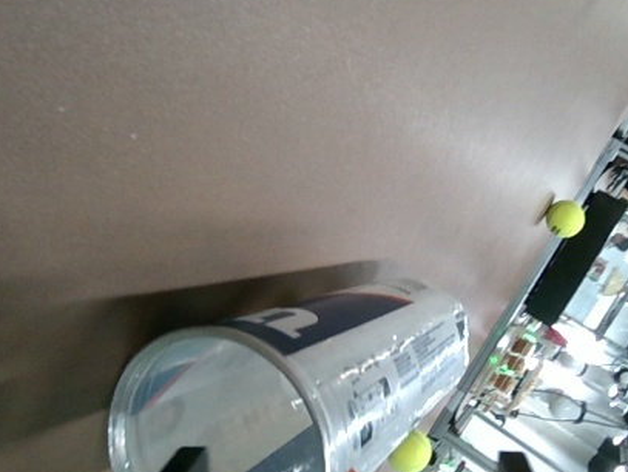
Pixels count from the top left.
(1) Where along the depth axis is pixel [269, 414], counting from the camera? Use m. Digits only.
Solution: 0.199
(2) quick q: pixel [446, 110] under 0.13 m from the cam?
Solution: no
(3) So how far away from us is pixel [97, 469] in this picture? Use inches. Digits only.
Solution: 8.2
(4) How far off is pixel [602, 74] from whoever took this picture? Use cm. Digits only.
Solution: 72.2
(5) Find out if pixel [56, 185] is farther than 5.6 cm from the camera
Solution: yes
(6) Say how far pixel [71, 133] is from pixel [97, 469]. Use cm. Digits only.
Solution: 12.9
